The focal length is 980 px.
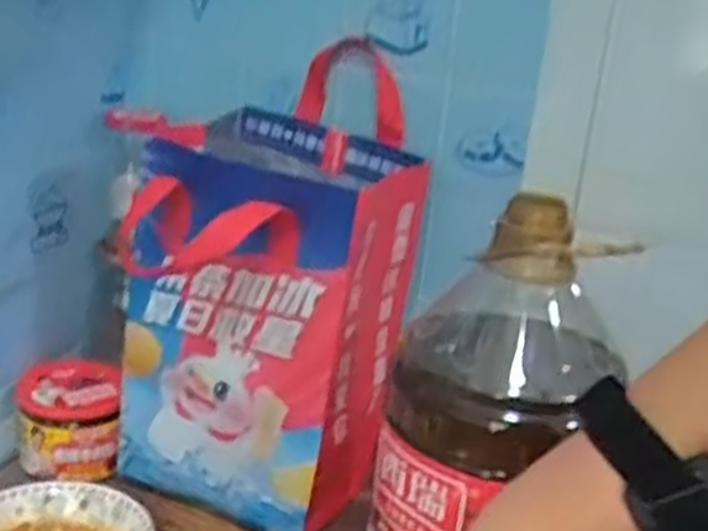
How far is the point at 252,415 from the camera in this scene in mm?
720

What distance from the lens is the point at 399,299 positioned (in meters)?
0.77

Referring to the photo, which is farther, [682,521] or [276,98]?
[276,98]

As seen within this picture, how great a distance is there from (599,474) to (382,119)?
44.9 centimetres

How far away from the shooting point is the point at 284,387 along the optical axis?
0.70 metres

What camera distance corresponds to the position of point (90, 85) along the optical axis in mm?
786

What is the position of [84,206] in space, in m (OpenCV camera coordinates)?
(-0.221, -0.048, 0.802)

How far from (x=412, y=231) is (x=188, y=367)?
19.5 centimetres

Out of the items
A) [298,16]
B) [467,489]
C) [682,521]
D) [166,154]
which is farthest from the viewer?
[298,16]

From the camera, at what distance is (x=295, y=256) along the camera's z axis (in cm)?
65.3

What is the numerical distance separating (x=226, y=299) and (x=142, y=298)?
0.07m

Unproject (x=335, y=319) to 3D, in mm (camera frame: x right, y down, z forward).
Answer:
(-13, 37, 672)

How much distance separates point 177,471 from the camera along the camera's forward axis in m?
0.76

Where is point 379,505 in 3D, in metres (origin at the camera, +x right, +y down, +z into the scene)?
(0.016, 0.147, 0.595)

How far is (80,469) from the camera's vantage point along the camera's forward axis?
77.6cm

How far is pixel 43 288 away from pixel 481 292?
0.38 m

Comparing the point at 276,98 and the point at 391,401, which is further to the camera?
the point at 276,98

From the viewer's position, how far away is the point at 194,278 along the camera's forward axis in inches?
27.49

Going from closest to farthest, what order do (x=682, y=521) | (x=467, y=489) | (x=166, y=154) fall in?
(x=682, y=521) → (x=467, y=489) → (x=166, y=154)

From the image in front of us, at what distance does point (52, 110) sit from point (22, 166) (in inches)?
1.91

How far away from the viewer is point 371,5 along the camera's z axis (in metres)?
0.71

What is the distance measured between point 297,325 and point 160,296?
11.1cm

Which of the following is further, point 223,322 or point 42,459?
point 42,459
